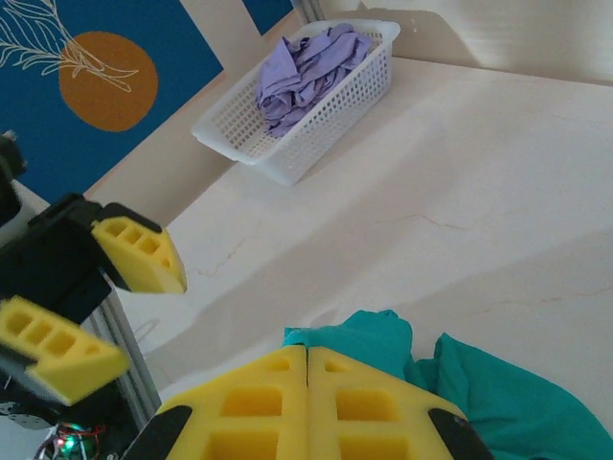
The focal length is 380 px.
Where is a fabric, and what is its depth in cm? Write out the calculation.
Pixel: (303, 69)
Endpoints: (259, 109), (348, 25)
Span in the image = √((348 − 259)² + (109 − 25)²) = 122 px
True span ≈ 21.9 cm
Depth = focal length × true span ÷ span in the image = 380 × 21.9 ÷ 122 = 68.2 cm
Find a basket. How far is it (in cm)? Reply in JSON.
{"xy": [233, 126], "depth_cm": 74.3}
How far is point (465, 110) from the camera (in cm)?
57.1
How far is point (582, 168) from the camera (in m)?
0.432
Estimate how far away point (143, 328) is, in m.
0.592
